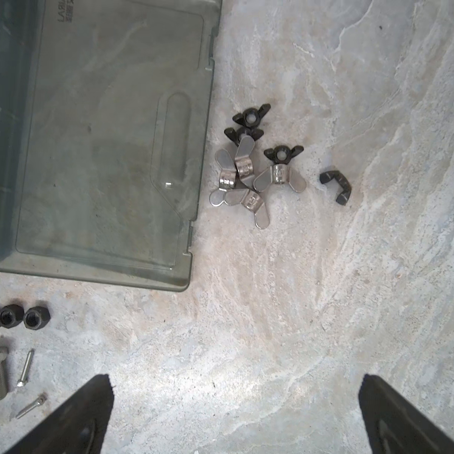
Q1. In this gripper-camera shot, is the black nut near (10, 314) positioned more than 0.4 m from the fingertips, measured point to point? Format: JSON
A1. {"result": false}

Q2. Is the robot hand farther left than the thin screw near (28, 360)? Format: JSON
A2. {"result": false}

